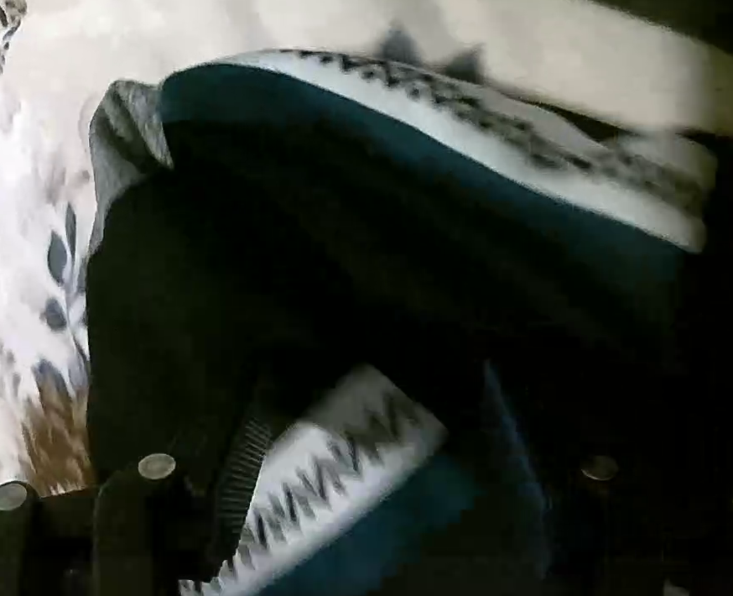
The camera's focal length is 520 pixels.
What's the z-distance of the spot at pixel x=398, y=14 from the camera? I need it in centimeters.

13.6 cm

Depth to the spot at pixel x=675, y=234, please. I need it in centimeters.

9.6 cm

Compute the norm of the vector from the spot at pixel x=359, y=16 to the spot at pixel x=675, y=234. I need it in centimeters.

11.1 cm

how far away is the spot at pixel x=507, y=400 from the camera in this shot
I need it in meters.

0.094 m

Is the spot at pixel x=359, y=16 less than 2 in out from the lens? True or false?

false

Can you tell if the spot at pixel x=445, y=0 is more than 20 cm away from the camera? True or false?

false

